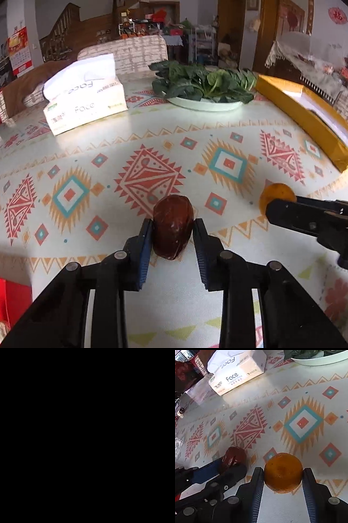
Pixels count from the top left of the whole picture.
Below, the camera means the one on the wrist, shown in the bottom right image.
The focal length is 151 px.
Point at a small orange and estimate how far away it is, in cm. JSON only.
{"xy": [283, 472], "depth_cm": 11.0}
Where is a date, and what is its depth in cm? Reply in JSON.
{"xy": [235, 456], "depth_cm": 18.0}
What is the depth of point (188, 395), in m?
0.690
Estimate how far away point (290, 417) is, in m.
0.199
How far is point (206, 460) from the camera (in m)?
0.245
